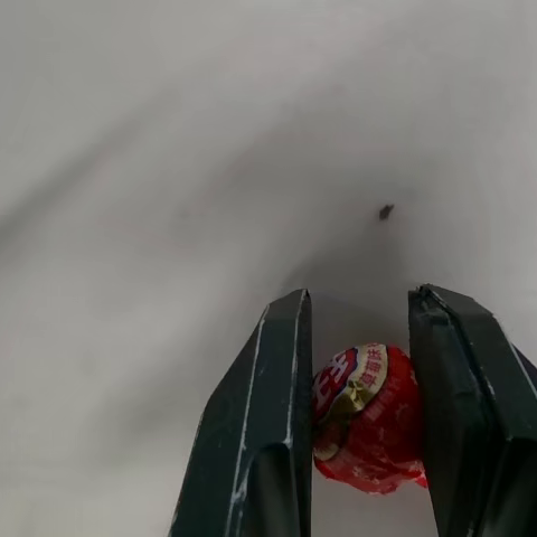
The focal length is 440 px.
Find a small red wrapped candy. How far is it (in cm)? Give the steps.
Location: (364, 418)
Opposite edges: (362, 346), (371, 492)
Apparent span = √((371 − 362)² + (492 − 346)²) = 146 px
True span ≈ 2.9 cm
Depth = focal length × true span ÷ apparent span = 440 × 2.9 ÷ 146 = 8.7 cm
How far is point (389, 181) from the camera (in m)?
0.11
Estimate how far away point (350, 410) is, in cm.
7.9
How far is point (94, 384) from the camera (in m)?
0.10
